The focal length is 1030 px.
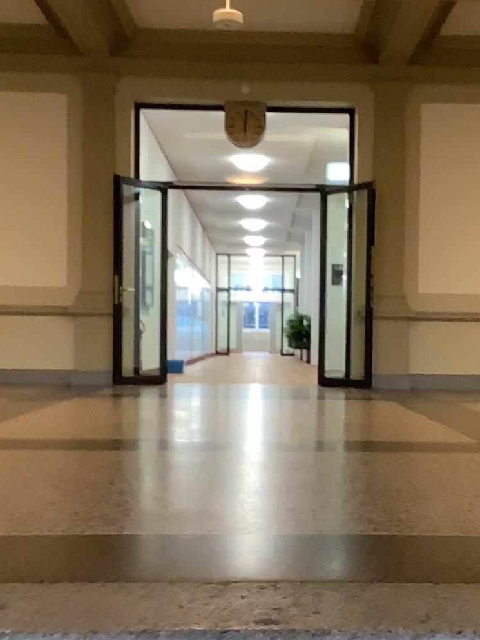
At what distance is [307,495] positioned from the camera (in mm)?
3309

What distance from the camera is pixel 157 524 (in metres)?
2.87

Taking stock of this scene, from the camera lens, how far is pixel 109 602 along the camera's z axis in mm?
2076

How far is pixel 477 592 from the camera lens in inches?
84.0

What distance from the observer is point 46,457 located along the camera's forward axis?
13.4ft

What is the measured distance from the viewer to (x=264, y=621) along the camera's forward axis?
6.41 ft
